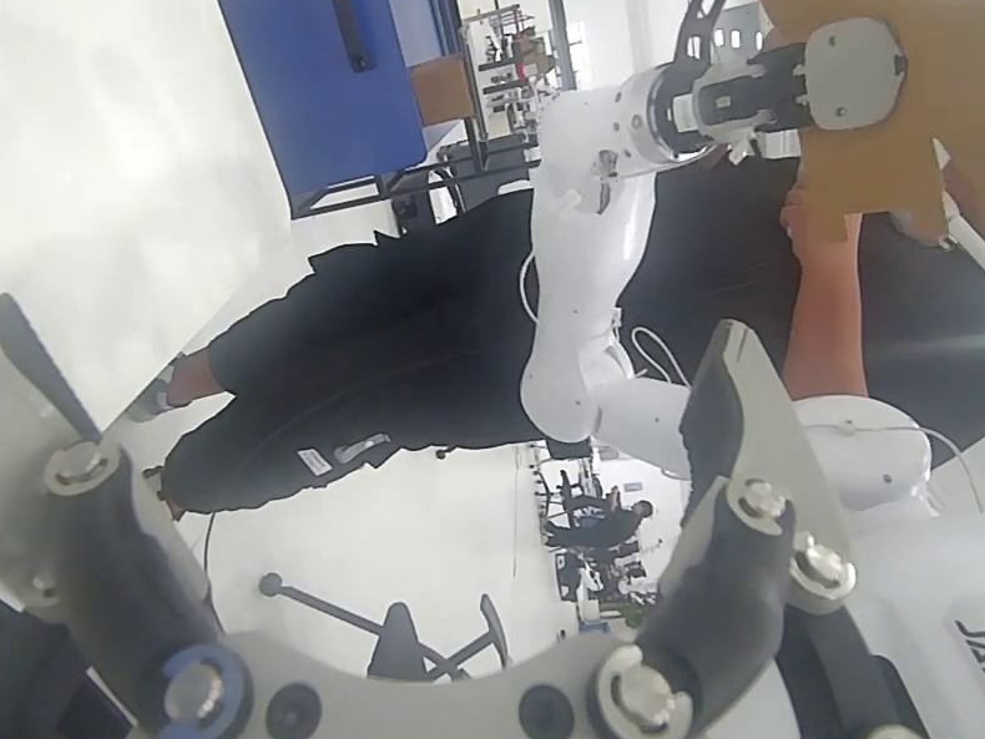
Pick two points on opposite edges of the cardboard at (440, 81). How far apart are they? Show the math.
Real size ≈ 9.5 cm
Opposite edges: (435, 59), (450, 121)
Apparent size = √((450 - 435)² + (121 - 59)²) = 64 px
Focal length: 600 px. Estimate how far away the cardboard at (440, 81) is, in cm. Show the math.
Distance = focal length · real size / apparent size = 600 · 9.5 / 64 = 89.1 cm
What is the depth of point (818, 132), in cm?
35.9
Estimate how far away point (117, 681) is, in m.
0.06
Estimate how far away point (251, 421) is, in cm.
104.5
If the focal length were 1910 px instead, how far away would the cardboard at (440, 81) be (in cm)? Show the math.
Distance = focal length · real size / apparent size = 1910 · 9.5 / 64 = 283.5 cm
